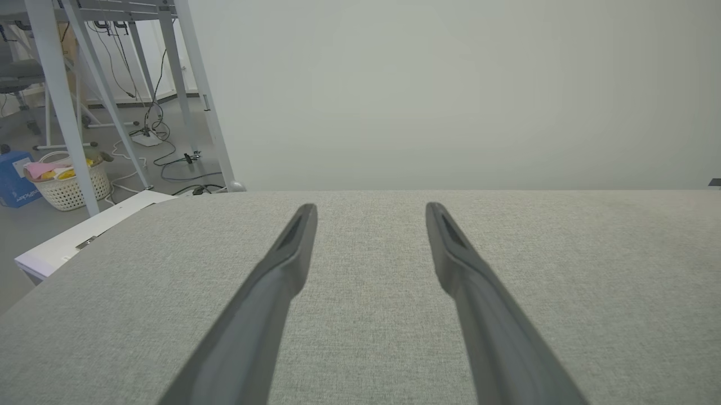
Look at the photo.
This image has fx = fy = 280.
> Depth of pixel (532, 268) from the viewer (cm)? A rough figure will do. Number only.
26
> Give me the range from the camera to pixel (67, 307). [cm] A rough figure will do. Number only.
24
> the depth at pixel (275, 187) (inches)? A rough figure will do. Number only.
27
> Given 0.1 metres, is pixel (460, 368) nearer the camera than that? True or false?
False.
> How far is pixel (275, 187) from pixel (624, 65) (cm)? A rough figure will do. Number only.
77
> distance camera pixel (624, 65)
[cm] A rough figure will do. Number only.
49
